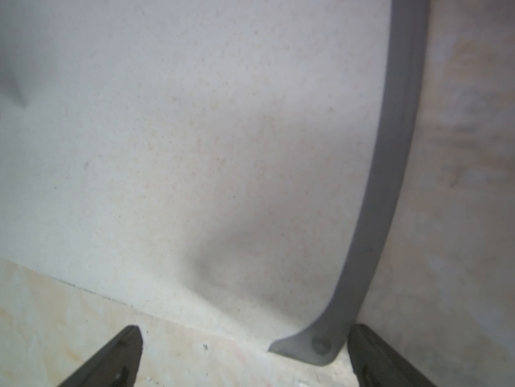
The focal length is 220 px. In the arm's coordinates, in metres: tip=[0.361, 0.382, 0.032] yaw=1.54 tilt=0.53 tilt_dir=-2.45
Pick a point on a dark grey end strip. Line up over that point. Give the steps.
Dark grey end strip: pixel (315, 345)
Where the gripper would land: (255, 307)
Error right in the picture ~ 0.028 m
Error up in the picture ~ -0.011 m
Picture right, in the arm's axes = (cos(yaw), sin(yaw)) = (cos(1.54), sin(1.54)) = (0.031, 1.000)
Picture up, in the arm's axes = (-sin(yaw), cos(yaw)) = (-1.000, 0.031)
Move = error right * picture right + error up * picture up = 0.028 * (0.031, 1.000) + (-0.011) * (-1.000, 0.031) = (0.012, 0.028) m
Target = tip + move = (0.361, 0.382) + (0.012, 0.028) = (0.373, 0.410) m
Distance to move = sqrt(0.012**2 + 0.028**2) = 0.030 m
Lined up before moving (within 0.02 m)? 0.030 >= 0.02, so no
